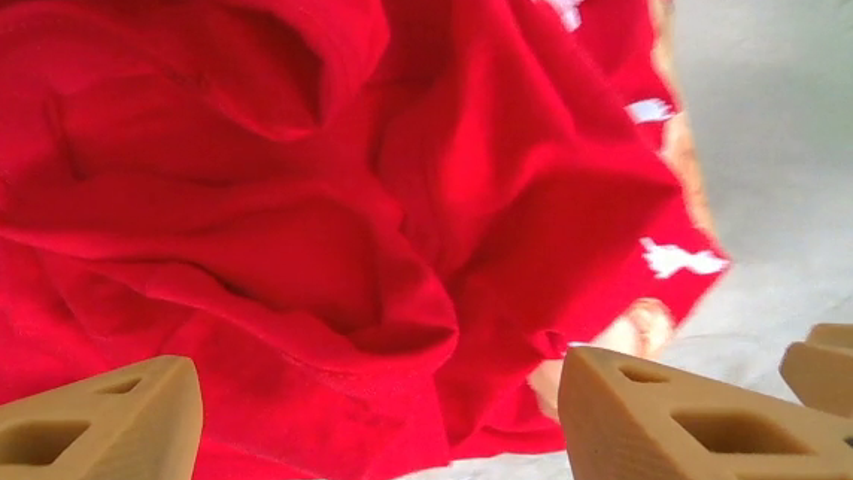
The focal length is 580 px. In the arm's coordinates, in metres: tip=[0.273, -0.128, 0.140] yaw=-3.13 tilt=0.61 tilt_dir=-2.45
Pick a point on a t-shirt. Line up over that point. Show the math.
T-shirt: pixel (273, 185)
Spot straight below the gripper: (279, 296)
Offset right in the image ≈ 0.009 m
Offset up in the image ≈ 0.022 m
Image right, in the arm's axes = (cos(yaw), sin(yaw)) = (cos(-3.13), sin(-3.13)) = (-1.000, -0.012)
Image up, in the arm's axes = (-sin(yaw), cos(yaw)) = (0.012, -1.000)
Move = offset right × image right + offset up × image up = 0.009 × (-1.000, -0.012) + 0.022 × (0.012, -1.000) = (-0.009, -0.022) m
Goal = tip + move = (0.273, -0.128) + (-0.009, -0.022) = (0.264, -0.150) m
Length of the move = √((-0.009)² + (-0.022)²) = 0.024 m
Lined up before moving (within 0.02 m)? 0.024 ≥ 0.02, so no
